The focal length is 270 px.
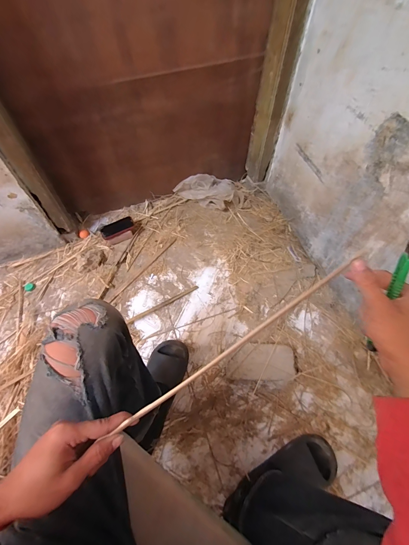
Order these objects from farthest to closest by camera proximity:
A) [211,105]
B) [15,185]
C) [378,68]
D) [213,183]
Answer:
1. [213,183]
2. [211,105]
3. [15,185]
4. [378,68]

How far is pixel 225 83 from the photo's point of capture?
0.899 meters

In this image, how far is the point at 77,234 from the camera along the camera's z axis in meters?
1.114

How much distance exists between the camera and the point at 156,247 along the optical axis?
1.102m

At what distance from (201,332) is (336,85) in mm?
827

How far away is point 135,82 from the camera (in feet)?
2.661

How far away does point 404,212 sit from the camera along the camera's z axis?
2.146ft

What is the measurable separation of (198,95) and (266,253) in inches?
23.67

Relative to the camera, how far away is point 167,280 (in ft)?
3.393

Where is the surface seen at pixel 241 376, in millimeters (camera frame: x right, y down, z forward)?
(111, 314, 818)

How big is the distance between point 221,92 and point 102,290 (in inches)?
32.08

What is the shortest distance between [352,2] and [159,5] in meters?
0.468

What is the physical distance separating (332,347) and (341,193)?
0.505 metres

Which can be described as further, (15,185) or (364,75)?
(15,185)

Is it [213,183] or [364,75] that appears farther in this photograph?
[213,183]

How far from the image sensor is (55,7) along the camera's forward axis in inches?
25.72

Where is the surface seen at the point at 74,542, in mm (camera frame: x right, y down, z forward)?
(-183, 380, 380)

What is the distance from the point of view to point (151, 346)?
909mm

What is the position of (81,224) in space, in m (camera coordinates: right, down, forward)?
(-0.527, -0.208, 1.161)

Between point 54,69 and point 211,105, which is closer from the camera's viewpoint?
point 54,69

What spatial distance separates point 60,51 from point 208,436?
3.694 feet

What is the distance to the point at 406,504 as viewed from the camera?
26.3 cm

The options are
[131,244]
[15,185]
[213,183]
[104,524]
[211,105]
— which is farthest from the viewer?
[213,183]
